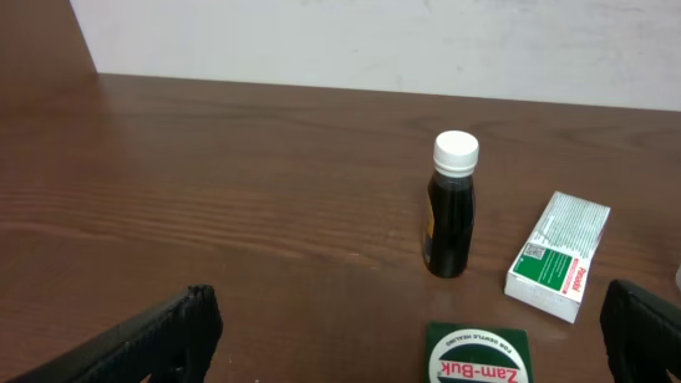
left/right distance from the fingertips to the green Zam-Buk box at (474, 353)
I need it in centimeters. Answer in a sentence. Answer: The left/right displacement of the green Zam-Buk box at (474, 353) relative to the tool tip is 4.4 centimeters to the right.
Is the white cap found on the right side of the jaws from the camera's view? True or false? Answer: true
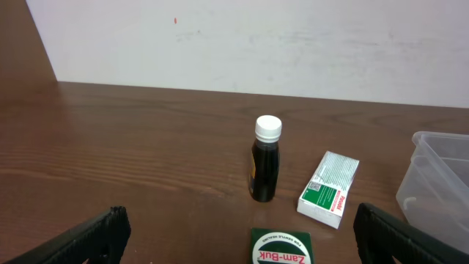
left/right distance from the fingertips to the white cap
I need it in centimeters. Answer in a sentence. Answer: The left/right displacement of the white cap relative to the tool tip is 3.6 centimeters to the right.
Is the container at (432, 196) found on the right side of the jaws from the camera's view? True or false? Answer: true
